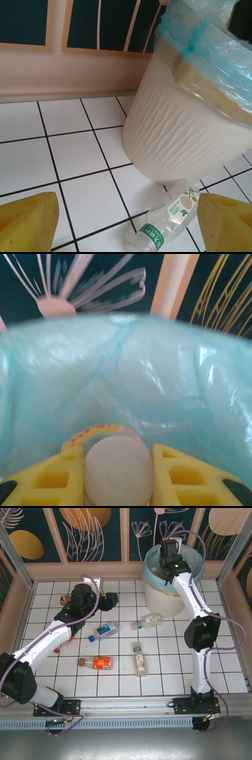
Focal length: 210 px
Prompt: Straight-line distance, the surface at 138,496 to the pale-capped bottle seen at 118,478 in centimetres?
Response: 0.9 cm

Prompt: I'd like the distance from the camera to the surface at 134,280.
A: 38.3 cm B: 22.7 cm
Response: B

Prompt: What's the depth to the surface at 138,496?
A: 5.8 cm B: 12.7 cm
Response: A

